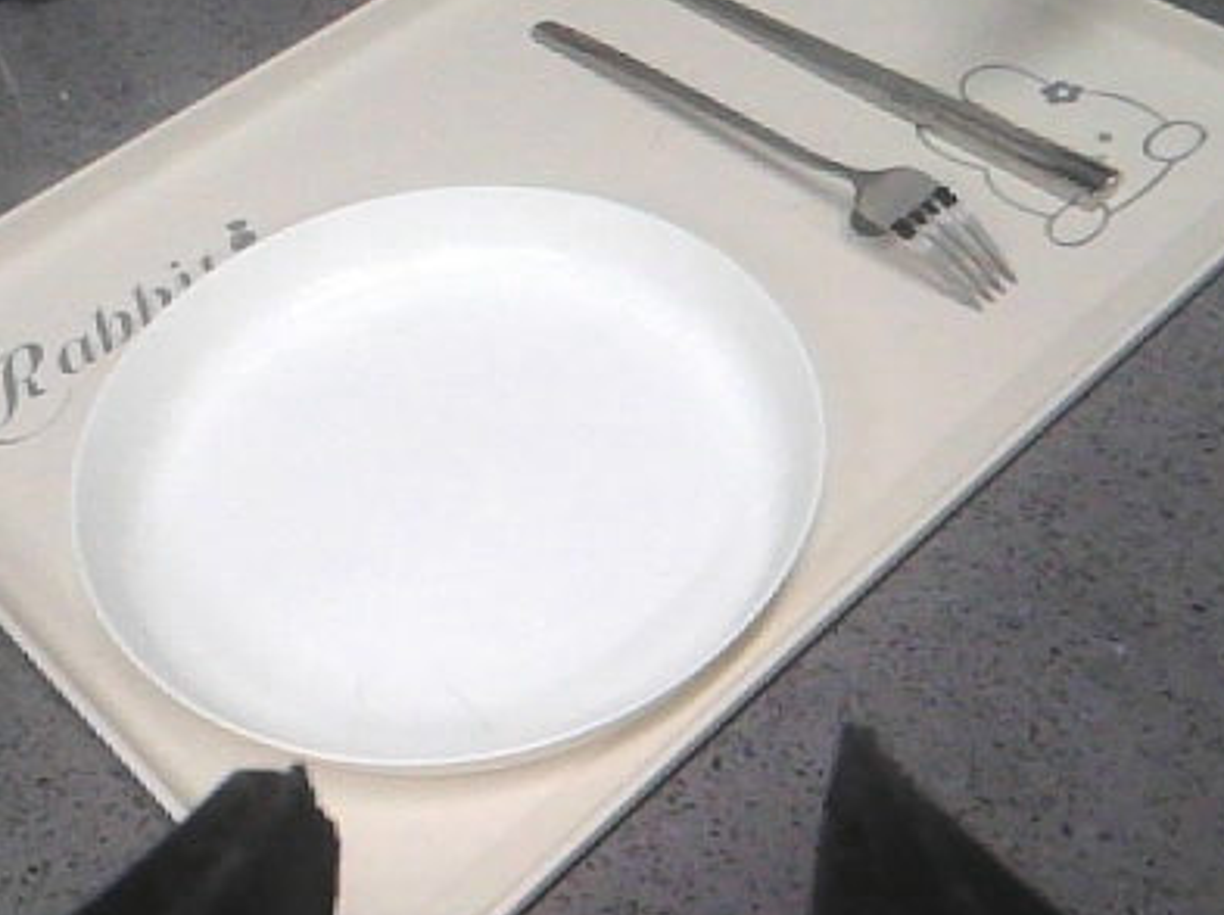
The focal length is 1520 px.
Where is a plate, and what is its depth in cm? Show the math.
Position in the image: (456, 471)
Endpoints: (76, 497), (823, 459)
Apparent span = sqrt((823 - 76)^2 + (497 - 459)^2) = 748 px
Physical span ≈ 18.1 cm
Depth = focal length * physical span / apparent span = 1520 * 18.1 / 748 = 36.8 cm
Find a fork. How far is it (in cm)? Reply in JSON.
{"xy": [898, 200], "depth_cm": 43.5}
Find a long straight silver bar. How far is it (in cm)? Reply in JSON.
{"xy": [976, 129], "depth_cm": 46.0}
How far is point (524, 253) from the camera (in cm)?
42.9
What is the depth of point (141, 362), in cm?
39.7
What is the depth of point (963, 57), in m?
0.483
